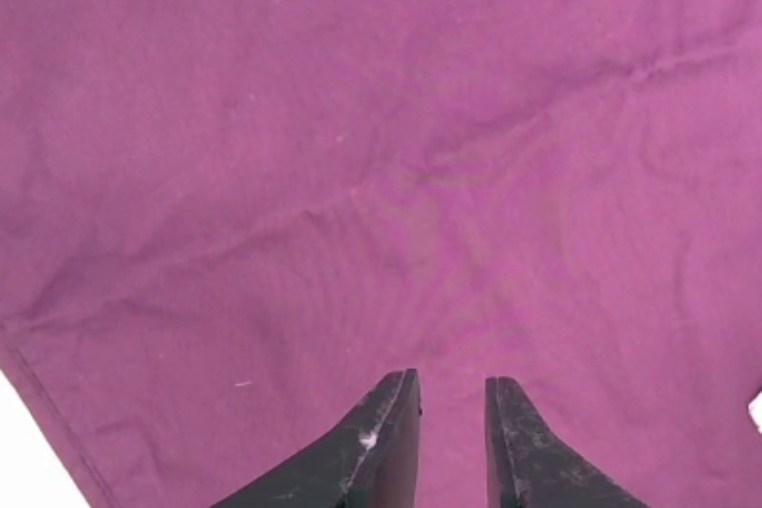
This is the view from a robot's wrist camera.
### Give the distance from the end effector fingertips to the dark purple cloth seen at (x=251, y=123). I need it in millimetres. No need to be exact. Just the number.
207

